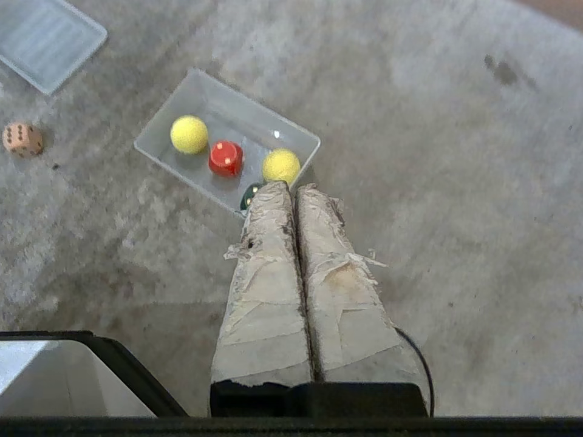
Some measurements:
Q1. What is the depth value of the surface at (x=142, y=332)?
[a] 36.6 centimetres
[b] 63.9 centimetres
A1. b

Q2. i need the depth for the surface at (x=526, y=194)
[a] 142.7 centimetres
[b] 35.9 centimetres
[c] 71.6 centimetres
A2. c

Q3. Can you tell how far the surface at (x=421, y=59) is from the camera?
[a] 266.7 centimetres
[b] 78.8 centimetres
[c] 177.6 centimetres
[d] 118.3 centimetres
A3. b

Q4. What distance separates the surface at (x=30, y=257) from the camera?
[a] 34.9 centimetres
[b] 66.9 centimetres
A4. b

